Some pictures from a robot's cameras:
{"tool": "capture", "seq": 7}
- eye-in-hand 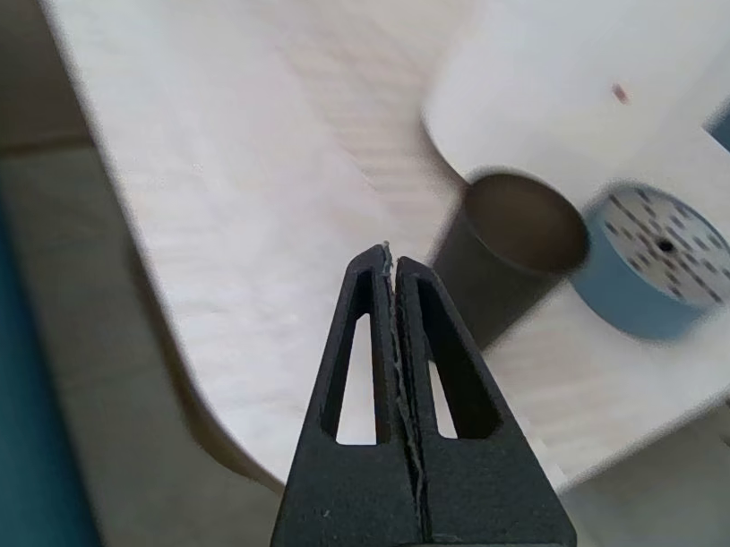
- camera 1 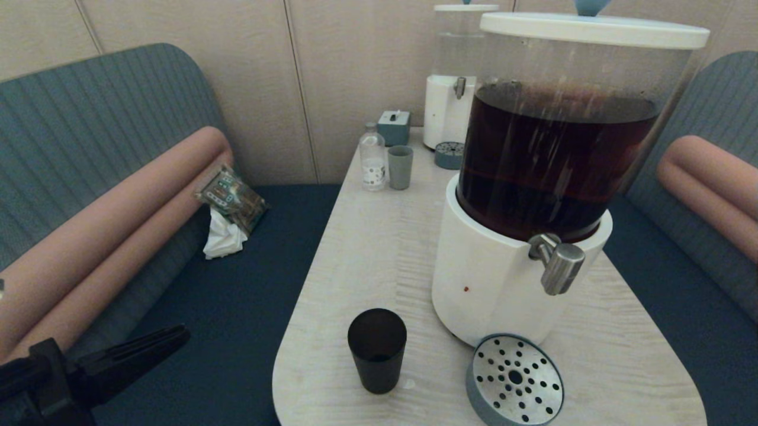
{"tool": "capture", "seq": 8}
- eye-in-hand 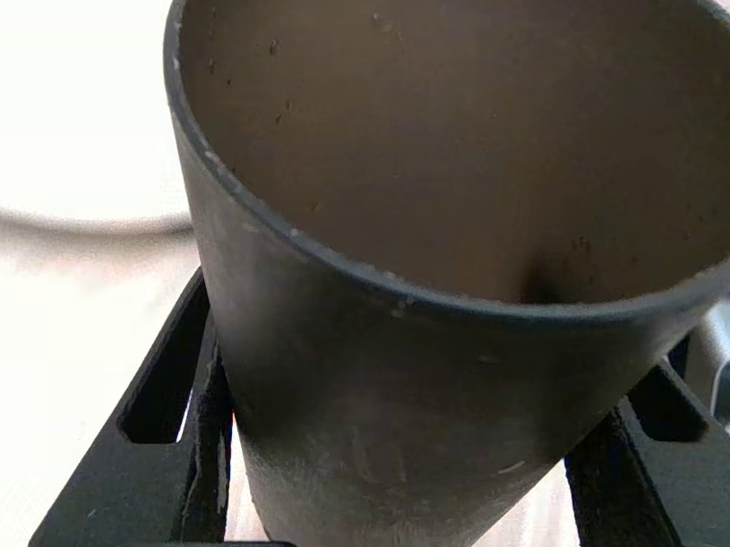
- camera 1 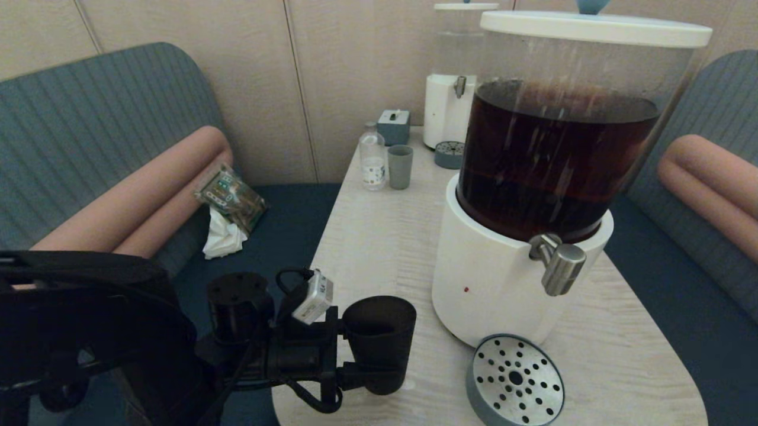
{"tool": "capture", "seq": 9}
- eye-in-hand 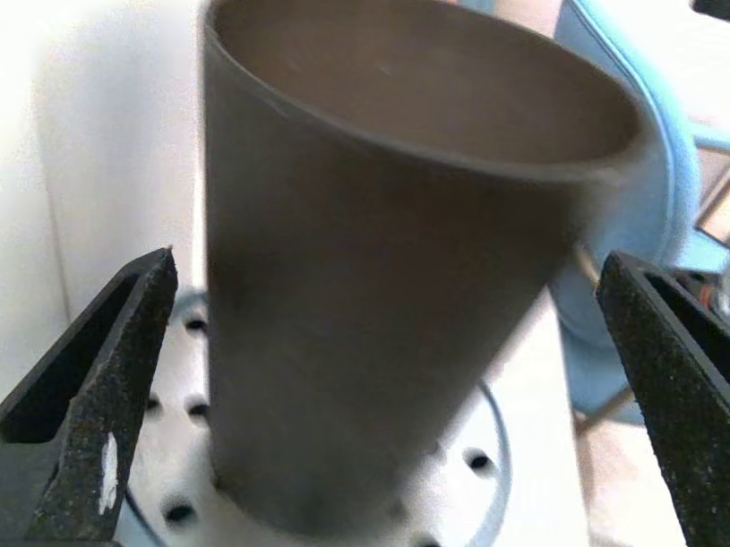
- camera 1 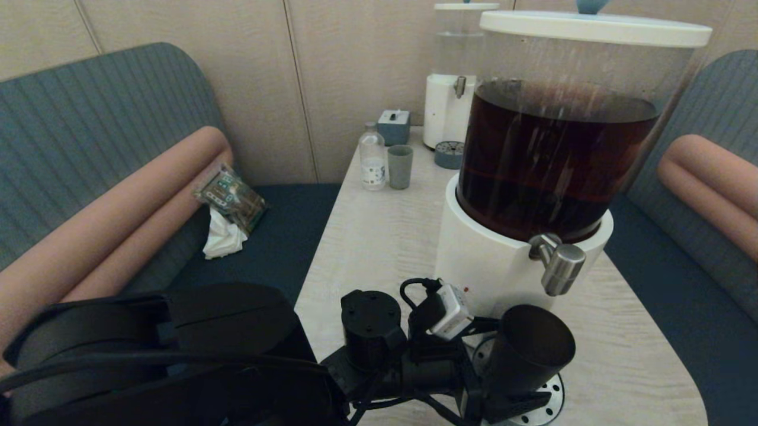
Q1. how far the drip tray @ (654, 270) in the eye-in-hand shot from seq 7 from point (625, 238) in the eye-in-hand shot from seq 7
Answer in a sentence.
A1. The Euclidean distance from the drip tray @ (654, 270) in the eye-in-hand shot from seq 7 to point (625, 238) in the eye-in-hand shot from seq 7 measures 33 mm.

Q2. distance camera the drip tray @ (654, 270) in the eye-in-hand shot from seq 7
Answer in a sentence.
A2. The distance between the camera and the drip tray @ (654, 270) in the eye-in-hand shot from seq 7 comes out to 447 mm.

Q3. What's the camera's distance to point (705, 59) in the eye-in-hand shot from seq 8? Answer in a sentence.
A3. Seen from the camera, point (705, 59) in the eye-in-hand shot from seq 8 lies at a depth of 104 mm.

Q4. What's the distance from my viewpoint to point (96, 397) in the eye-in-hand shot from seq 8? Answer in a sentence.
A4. The distance between the camera and point (96, 397) in the eye-in-hand shot from seq 8 comes out to 208 mm.

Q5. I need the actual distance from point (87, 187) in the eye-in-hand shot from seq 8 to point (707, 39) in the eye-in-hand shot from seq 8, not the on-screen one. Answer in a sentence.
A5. A straight line from point (87, 187) in the eye-in-hand shot from seq 8 to point (707, 39) in the eye-in-hand shot from seq 8 would be 233 mm long.

